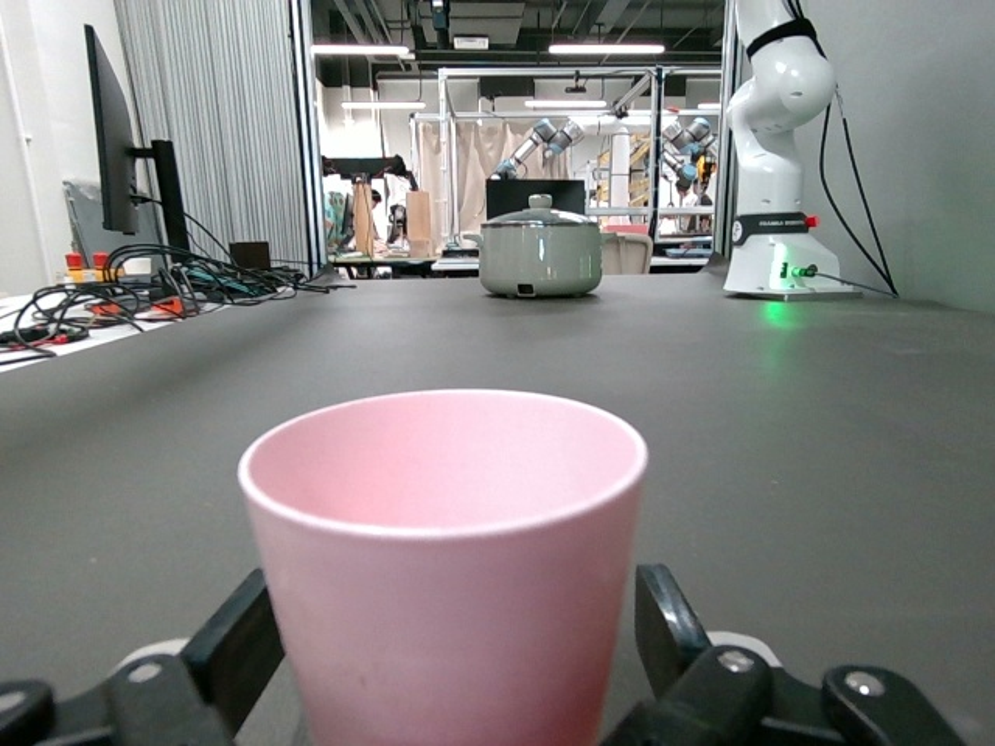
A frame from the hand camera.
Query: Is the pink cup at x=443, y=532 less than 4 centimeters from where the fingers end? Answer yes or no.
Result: No.
